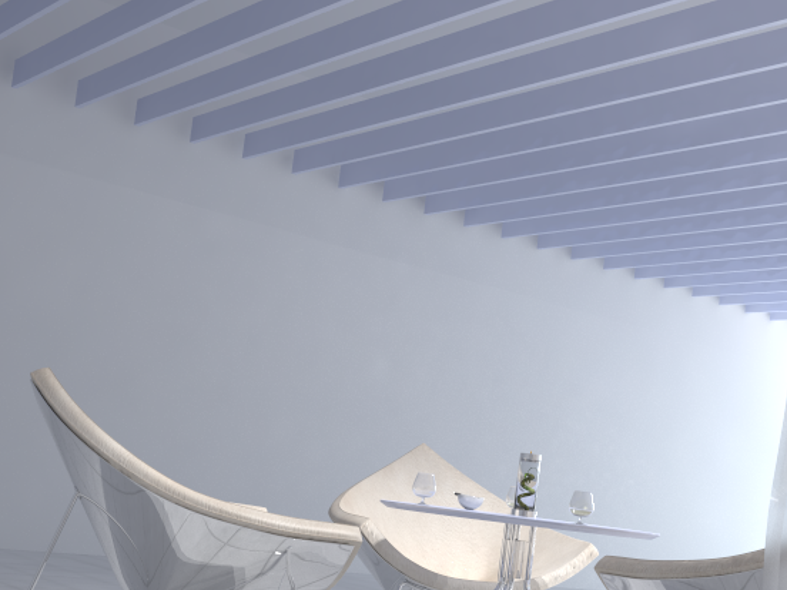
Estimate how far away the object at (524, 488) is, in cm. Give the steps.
Edges: (530, 452), (523, 516)
Physical size ≈ 18.6 cm
Size in the image = √((530 − 523)² + (516 − 452)²) = 64 px
Focal length ≈ 1260 px
Depth = focal length × physical size ÷ size in the image = 1260 × 18.6 ÷ 64 = 366.2 cm
